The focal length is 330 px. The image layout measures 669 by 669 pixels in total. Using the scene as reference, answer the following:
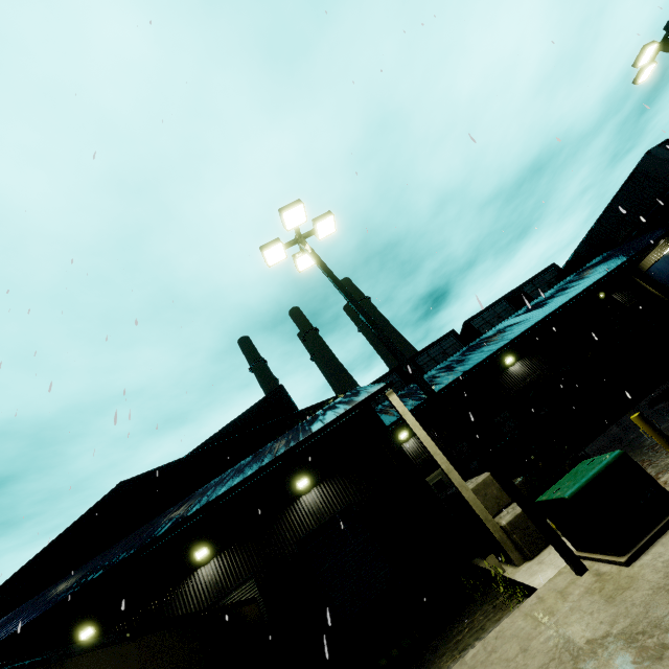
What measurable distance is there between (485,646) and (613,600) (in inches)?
91.6

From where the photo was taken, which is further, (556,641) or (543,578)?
(543,578)

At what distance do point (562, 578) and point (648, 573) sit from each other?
5.74ft

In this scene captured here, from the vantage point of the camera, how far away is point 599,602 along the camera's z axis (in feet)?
15.2

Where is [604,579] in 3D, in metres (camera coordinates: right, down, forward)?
(4.05, 3.68, 5.02)

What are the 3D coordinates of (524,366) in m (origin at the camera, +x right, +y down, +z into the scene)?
(13.13, 2.21, 23.16)

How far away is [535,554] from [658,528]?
393cm

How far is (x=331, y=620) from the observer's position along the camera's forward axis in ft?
42.0

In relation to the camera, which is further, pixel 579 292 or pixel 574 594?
pixel 579 292

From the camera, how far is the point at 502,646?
5.27 meters

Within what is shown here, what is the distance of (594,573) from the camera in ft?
17.6

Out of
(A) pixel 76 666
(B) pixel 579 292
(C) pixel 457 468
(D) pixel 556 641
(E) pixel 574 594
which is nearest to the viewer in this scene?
(D) pixel 556 641

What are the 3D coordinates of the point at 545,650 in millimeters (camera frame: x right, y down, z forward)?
(2841, 4265, 4512)

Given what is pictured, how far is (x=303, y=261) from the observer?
10.8 m

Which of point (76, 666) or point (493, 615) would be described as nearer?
point (76, 666)

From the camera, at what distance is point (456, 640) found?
8477mm

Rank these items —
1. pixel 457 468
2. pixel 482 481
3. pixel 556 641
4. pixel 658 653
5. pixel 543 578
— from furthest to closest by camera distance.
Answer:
pixel 457 468 > pixel 482 481 > pixel 543 578 > pixel 556 641 > pixel 658 653

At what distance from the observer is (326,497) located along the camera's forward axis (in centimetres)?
1496

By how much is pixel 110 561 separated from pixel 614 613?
41.2ft

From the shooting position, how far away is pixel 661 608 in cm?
382

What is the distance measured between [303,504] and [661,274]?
29.9 metres

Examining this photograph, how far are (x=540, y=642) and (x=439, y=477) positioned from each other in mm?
16609

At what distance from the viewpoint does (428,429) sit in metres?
21.8
